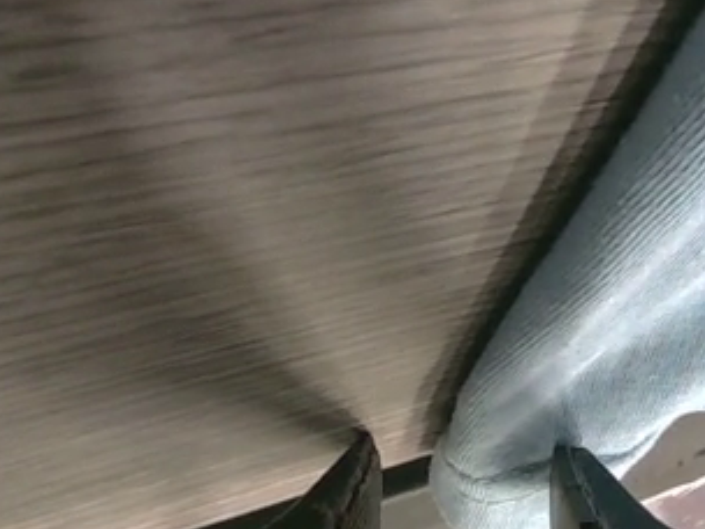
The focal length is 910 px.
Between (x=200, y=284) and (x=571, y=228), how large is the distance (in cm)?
4.0

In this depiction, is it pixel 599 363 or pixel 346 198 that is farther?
pixel 599 363

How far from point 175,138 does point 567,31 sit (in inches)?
1.23

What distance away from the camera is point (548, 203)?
0.097 meters

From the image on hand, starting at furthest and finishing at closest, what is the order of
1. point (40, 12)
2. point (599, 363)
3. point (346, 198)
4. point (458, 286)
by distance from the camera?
point (599, 363) → point (458, 286) → point (346, 198) → point (40, 12)

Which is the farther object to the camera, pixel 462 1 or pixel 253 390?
pixel 253 390

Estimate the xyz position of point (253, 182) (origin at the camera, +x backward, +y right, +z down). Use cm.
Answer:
(-7.6, -0.8, -0.6)

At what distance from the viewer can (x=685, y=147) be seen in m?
0.083

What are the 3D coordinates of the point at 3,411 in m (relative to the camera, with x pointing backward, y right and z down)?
(-0.094, -0.034, 0.015)

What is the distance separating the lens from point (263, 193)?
7.7 centimetres

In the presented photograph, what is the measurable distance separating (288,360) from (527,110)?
0.144 feet

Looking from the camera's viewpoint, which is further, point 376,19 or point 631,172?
point 631,172

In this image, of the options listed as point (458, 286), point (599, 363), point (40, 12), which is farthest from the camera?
point (599, 363)

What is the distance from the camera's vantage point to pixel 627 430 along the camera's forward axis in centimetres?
14.3

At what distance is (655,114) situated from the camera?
8.3 centimetres

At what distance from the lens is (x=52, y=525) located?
0.127 m

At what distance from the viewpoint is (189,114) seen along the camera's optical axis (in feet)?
0.217

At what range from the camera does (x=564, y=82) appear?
78 millimetres

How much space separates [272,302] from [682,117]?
0.044m

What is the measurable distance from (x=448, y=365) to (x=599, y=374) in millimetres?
23

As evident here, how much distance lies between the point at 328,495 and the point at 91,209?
5.5 cm

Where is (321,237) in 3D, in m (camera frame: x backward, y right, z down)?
(-0.087, -0.003, -0.002)

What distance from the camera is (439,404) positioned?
0.471ft
